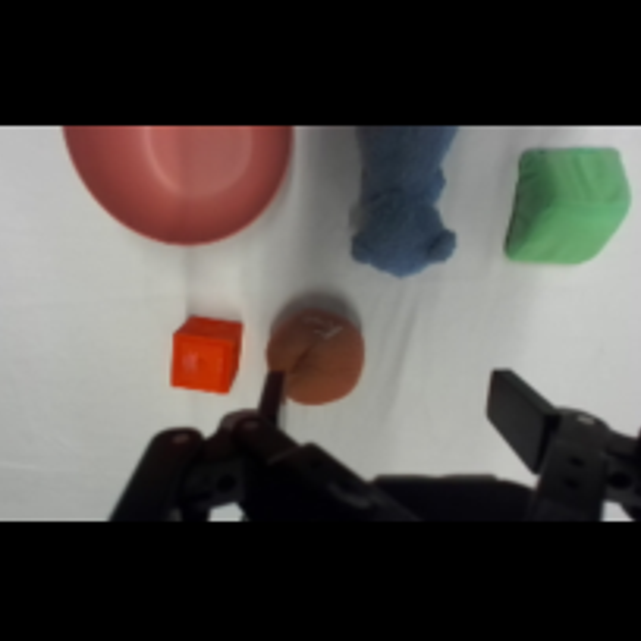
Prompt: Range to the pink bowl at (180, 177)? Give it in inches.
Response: 13.7 in

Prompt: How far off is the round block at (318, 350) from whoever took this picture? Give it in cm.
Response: 33.3 cm

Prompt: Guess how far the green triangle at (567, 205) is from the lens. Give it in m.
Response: 0.303 m

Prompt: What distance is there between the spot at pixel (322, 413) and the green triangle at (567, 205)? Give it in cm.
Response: 29.7 cm

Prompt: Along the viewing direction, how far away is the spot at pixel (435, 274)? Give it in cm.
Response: 37.2 cm

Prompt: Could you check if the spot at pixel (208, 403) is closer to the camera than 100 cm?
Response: yes

